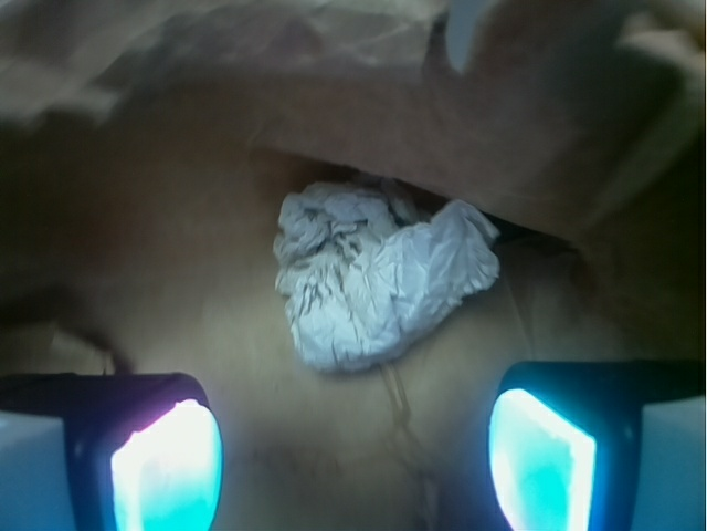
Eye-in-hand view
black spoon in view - No
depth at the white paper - 10 cm
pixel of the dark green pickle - Not in this picture
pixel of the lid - Lid not visible
